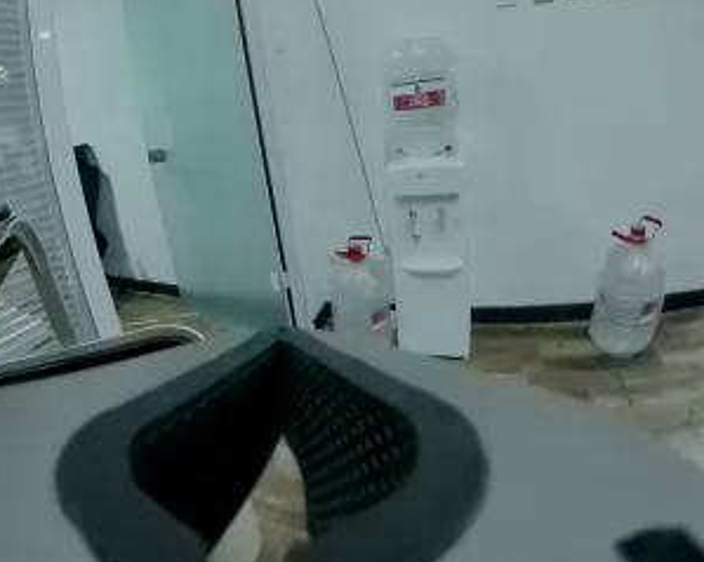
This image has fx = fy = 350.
point (184, 27) depth (m) = 1.2
point (111, 149) depth (m) = 1.8
point (116, 168) camera range (m) = 1.9
farther target (point (133, 130), point (283, 219)) = point (133, 130)
measured depth of point (552, 226) (m) = 1.4
spatial distance point (133, 130) to point (208, 149) (m) = 0.7
point (208, 149) depth (m) = 1.5
